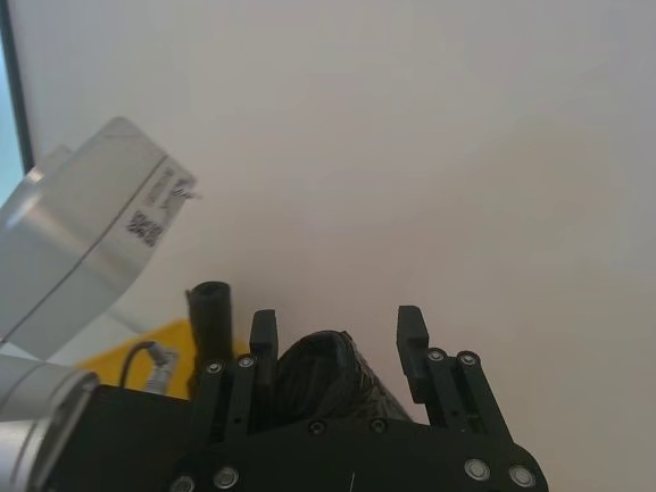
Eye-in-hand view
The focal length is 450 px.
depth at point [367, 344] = 43.9 cm.
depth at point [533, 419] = 35.4 cm.
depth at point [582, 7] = 26.8 cm.
